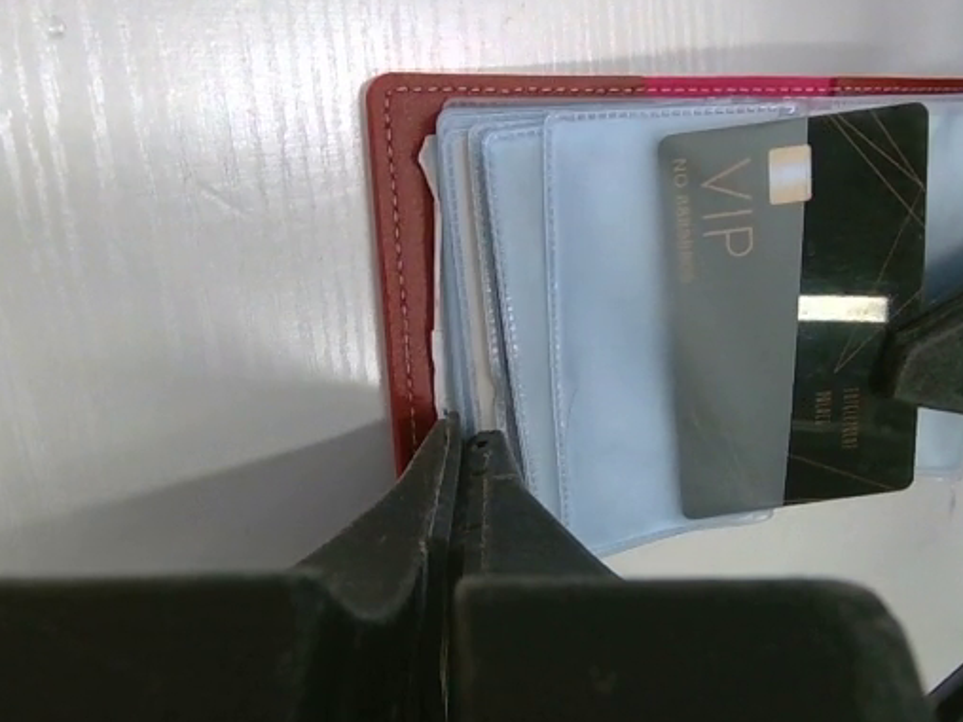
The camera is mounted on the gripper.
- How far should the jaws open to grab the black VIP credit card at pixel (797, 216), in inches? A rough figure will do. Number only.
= 2
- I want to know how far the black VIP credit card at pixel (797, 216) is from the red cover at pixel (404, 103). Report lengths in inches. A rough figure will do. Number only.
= 3
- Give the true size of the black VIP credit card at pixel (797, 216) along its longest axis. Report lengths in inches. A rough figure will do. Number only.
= 3
